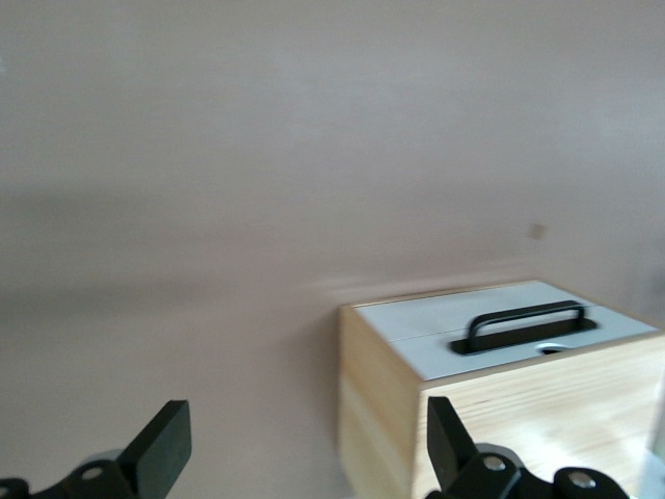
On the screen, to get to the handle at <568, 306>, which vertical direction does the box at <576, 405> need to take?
Up
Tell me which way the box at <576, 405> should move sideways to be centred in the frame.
Left
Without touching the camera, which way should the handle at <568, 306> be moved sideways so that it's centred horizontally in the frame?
Left
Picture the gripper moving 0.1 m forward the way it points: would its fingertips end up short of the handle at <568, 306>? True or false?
True
